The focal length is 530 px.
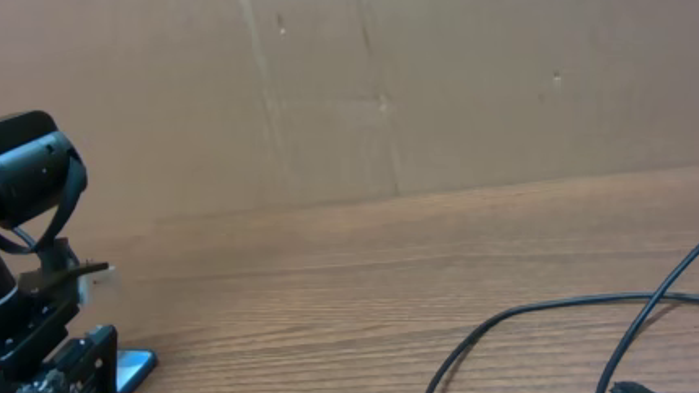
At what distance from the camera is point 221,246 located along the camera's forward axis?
2.115 ft

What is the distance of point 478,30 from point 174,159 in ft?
1.433

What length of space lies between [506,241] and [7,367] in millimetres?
407

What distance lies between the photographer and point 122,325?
1.726 ft

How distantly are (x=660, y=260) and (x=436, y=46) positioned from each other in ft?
1.014

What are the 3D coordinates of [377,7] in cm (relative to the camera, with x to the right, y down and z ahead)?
(3.1, -20.5, 57.8)

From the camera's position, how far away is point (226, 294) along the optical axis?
53.3 cm

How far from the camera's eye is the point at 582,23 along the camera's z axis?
52.5 centimetres

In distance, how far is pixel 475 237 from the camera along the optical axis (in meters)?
0.517

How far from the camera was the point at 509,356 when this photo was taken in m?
0.358

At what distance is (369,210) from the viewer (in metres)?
0.636

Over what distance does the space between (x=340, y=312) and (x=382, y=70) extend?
0.289m

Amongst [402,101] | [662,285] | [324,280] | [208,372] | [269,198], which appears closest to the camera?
[662,285]

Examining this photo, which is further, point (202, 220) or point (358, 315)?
point (202, 220)

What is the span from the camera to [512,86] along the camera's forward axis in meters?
0.569

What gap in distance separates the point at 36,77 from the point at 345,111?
0.457m

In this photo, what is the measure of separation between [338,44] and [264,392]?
39.1 cm

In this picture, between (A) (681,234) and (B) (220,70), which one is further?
(B) (220,70)

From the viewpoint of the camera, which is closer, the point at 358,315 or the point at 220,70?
the point at 358,315

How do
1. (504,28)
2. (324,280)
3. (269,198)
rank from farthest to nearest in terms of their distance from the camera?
(269,198)
(504,28)
(324,280)

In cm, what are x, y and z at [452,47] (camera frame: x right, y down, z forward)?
(11.1, -16.0, 57.1)

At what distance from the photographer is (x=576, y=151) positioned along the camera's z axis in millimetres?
576

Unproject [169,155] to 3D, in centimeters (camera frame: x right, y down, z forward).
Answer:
(-25.0, -5.7, 73.5)
